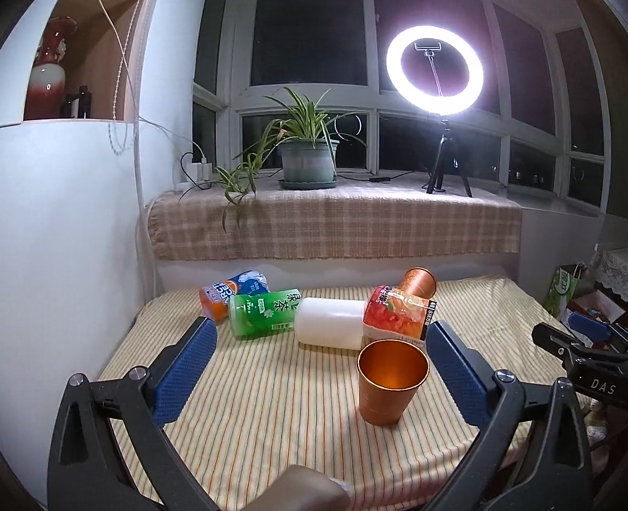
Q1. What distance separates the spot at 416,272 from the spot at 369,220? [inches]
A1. 5.4 inches

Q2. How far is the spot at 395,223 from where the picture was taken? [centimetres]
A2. 49.6 centimetres

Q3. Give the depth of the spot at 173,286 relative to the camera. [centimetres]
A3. 53.8 centimetres

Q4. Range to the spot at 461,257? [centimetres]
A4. 53.1 centimetres

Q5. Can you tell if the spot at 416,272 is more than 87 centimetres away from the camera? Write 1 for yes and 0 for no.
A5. 0

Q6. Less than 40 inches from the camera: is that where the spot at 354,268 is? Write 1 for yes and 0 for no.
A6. 1

